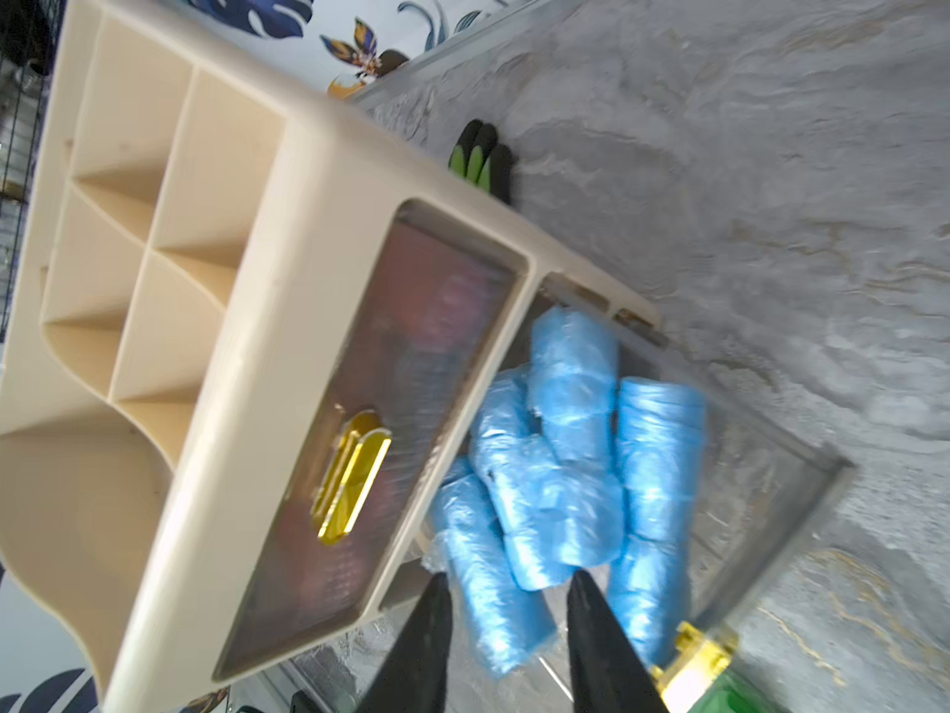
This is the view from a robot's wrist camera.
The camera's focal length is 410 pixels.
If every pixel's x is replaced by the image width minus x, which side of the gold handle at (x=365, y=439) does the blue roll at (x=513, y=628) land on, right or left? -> left
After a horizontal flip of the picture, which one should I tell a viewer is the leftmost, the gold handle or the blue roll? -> the blue roll
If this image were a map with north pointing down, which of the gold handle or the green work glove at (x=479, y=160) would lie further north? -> the gold handle
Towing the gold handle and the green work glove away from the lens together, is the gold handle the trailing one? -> yes
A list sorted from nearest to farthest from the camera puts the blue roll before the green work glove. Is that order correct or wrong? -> correct
